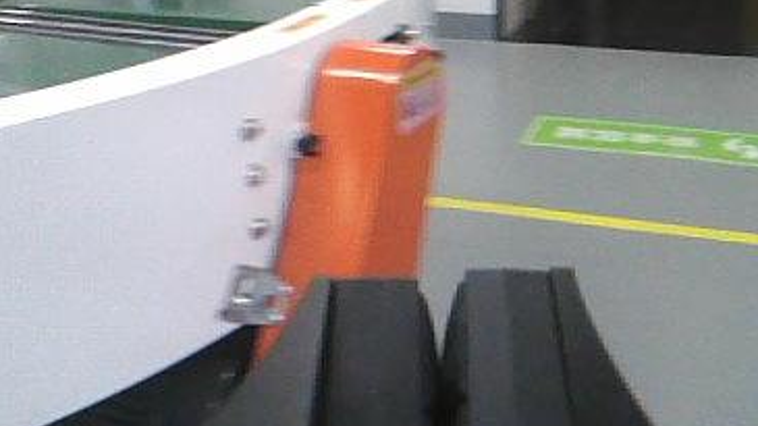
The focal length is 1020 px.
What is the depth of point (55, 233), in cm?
74.6
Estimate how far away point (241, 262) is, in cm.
88.5
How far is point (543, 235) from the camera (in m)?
2.451
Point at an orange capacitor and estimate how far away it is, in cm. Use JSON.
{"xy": [376, 104], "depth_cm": 91.3}
